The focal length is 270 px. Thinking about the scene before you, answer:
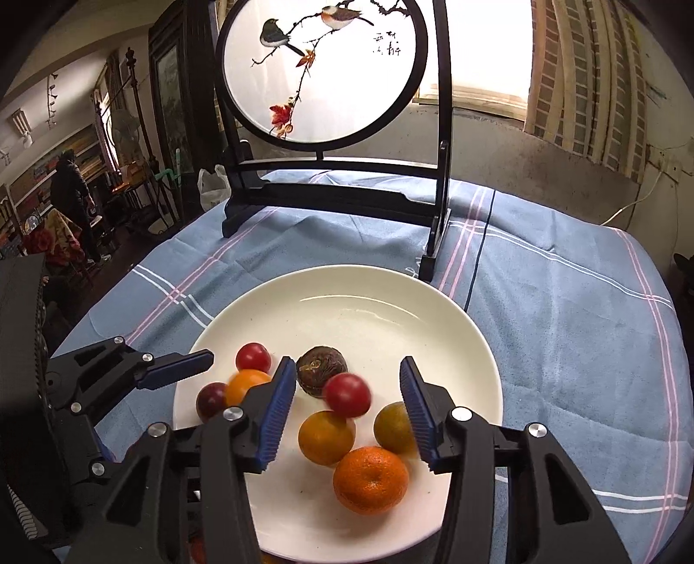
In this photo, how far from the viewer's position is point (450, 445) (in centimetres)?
6.7

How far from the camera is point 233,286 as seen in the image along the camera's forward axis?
316mm

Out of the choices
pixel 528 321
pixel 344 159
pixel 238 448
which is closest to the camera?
pixel 238 448

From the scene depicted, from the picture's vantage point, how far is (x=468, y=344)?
19.7cm

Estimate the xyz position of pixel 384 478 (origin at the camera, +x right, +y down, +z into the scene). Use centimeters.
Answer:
(2.0, 10.2, 12.2)

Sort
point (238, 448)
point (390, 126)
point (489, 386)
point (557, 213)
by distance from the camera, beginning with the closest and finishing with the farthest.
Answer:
point (238, 448), point (489, 386), point (557, 213), point (390, 126)

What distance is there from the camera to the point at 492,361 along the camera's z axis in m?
0.175

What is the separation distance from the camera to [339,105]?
0.890ft

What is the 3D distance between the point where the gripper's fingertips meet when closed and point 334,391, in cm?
3.8

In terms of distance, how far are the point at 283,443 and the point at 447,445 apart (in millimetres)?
149

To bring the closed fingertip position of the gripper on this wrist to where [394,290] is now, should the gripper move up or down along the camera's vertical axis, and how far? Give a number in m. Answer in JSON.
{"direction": "up", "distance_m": 0.041}

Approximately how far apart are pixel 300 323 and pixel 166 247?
34.3 cm

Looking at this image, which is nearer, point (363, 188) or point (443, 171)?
point (443, 171)

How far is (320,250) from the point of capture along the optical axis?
0.358m

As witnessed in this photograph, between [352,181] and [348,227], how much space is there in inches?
6.57

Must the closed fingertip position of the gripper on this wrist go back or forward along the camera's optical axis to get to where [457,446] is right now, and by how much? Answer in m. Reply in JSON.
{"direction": "back", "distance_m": 0.063}

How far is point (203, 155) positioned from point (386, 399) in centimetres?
157.8

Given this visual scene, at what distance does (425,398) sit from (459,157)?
38.79 inches

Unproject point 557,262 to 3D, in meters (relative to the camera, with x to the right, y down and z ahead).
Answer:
(0.300, -0.048, 0.296)

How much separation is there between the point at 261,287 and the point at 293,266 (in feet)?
0.287

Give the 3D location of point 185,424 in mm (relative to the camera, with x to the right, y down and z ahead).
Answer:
(-129, 102, 164)

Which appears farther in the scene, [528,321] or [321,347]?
[528,321]

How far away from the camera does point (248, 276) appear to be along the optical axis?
329 millimetres

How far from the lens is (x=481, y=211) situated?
385mm

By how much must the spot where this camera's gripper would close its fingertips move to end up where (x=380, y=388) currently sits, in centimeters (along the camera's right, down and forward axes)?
(2.4, 3.7, 7.4)

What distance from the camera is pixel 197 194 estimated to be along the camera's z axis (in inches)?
51.95
